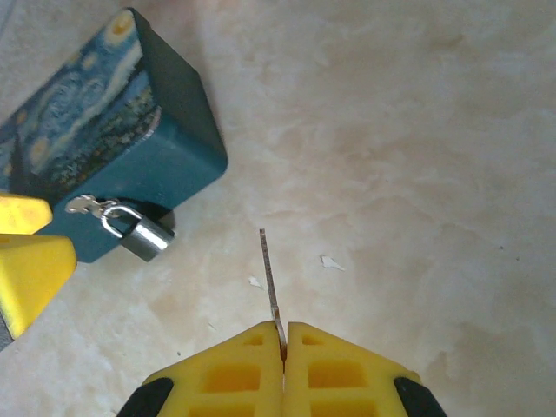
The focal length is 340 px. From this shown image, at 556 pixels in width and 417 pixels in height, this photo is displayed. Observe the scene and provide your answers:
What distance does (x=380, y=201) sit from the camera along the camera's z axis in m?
0.200

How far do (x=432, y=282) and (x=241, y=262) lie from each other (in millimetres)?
118

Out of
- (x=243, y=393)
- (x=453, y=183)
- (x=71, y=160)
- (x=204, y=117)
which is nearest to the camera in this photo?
(x=243, y=393)

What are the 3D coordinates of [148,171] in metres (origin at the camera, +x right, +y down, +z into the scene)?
(-0.086, -0.027, 0.226)

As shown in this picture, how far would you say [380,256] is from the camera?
0.627ft

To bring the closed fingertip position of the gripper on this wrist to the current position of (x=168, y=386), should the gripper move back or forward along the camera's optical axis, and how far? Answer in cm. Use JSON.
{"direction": "back", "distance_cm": 3.2}

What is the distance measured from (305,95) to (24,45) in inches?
20.90

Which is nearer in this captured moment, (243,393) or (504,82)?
(243,393)

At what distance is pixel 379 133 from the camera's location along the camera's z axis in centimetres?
21.2

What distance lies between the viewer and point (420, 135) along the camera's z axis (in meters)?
0.200

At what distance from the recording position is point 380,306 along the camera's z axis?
0.183 m

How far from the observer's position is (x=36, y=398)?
0.287 m

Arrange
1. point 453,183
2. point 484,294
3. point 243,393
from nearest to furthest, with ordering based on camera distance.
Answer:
point 243,393 → point 484,294 → point 453,183

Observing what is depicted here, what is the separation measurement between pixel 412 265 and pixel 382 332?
0.039 metres

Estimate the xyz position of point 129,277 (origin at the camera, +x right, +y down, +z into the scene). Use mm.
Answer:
(-122, 53, 277)

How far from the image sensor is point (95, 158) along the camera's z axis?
215mm

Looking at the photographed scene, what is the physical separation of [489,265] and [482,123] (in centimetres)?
7.8

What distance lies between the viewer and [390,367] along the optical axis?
0.221 ft

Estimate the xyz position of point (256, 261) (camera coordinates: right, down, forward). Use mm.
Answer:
(-14, 33, 227)

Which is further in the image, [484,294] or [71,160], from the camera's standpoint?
[71,160]

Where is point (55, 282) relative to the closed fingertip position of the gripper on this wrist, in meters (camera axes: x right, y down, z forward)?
(-0.090, -0.007, 0.042)

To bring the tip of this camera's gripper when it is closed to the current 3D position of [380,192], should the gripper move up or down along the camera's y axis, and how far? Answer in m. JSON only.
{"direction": "up", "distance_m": 0.047}

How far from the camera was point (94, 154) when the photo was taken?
0.217 meters

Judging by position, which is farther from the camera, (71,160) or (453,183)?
(71,160)

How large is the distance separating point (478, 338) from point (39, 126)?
324 mm

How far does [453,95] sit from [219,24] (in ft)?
0.739

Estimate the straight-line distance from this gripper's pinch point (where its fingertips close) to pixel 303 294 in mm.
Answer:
114
